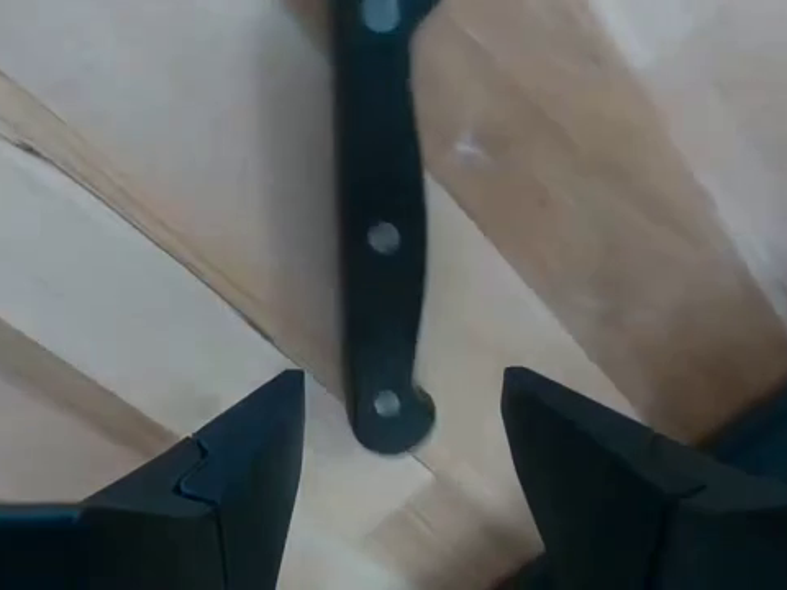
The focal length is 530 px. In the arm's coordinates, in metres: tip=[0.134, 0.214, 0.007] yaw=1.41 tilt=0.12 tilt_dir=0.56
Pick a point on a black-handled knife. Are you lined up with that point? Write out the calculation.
Black-handled knife: at (381, 246)
Going straight down, the gripper lands at: (403, 344)
Offset right in the image ≈ -0.005 m
Offset up in the image ≈ 0.025 m
Image right, in the arm's axes = (cos(yaw), sin(yaw)) = (cos(1.41), sin(1.41)) = (0.160, 0.987)
Image up, in the arm's axes = (-sin(yaw), cos(yaw)) = (-0.987, 0.160)
Move = offset right × image right + offset up × image up = -0.005 × (0.160, 0.987) + 0.025 × (-0.987, 0.160) = (-0.025, -0.001) m
Target = tip + move = (0.134, 0.214) + (-0.025, -0.001) = (0.109, 0.213) m
Length of the move = √((-0.025)² + (-0.001)²) = 0.025 m
Lined up (within 0.02 m)? 0.025 ≥ 0.02, so no
